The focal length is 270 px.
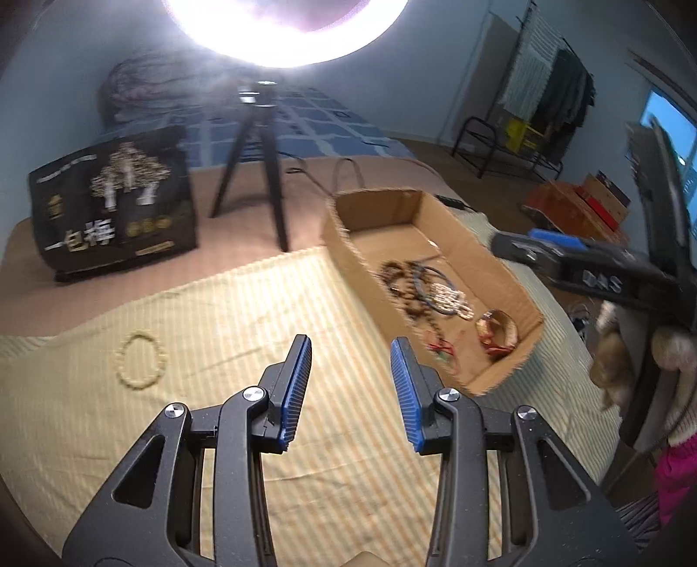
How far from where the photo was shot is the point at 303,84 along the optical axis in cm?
124.5

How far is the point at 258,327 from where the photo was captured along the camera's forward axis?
0.243 meters

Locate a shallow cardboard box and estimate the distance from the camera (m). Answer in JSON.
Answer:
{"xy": [344, 236], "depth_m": 0.258}

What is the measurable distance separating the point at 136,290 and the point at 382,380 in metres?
0.282

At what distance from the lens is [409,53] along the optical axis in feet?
4.144

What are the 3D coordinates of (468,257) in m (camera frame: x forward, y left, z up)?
(0.335, -0.161, 0.025)

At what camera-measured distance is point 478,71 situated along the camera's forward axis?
1455 millimetres

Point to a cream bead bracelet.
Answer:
(142, 362)

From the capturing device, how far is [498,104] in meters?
1.402

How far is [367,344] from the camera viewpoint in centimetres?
25.7

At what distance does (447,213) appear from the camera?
13.77 inches

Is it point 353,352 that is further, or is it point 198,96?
point 198,96

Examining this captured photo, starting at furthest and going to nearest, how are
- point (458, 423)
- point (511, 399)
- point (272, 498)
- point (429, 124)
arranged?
point (429, 124)
point (511, 399)
point (272, 498)
point (458, 423)

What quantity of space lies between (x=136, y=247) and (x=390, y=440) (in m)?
0.332

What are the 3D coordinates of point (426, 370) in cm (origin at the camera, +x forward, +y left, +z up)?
(9.2, -2.9, -3.5)

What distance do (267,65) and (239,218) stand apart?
0.213 m

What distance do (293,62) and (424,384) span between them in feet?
0.948

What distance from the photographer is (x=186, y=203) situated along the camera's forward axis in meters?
0.249

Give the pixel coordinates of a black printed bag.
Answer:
(113,205)

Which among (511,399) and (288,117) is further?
(288,117)
